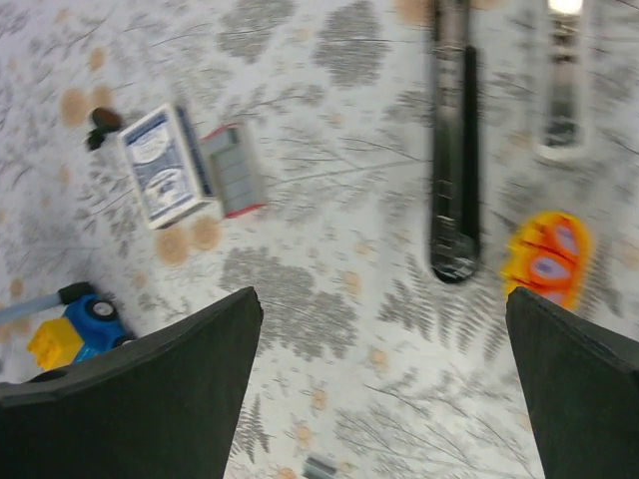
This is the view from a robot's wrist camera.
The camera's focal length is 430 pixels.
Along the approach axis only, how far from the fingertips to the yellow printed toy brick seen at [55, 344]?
8.4 centimetres.
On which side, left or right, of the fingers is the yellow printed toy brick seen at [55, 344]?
Looks like left.
